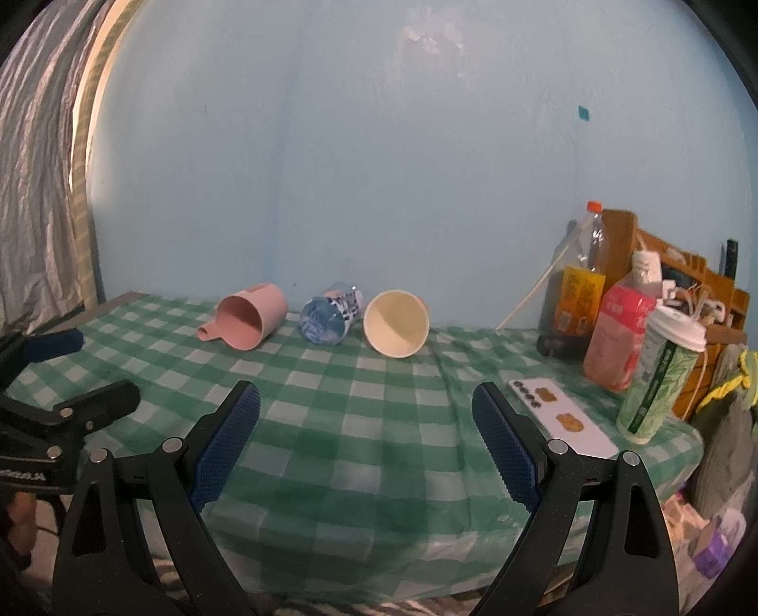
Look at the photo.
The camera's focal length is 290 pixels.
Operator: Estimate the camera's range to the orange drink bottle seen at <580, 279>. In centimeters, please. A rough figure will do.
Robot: about 40 cm
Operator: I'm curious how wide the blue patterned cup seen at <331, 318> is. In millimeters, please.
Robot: about 63 mm
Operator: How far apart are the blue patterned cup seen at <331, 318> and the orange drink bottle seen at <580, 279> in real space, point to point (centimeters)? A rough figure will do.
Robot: about 41 cm
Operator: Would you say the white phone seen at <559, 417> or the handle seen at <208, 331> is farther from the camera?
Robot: the handle
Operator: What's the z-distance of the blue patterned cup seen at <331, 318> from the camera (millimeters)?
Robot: about 375 mm
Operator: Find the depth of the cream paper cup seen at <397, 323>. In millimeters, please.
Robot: about 424 mm
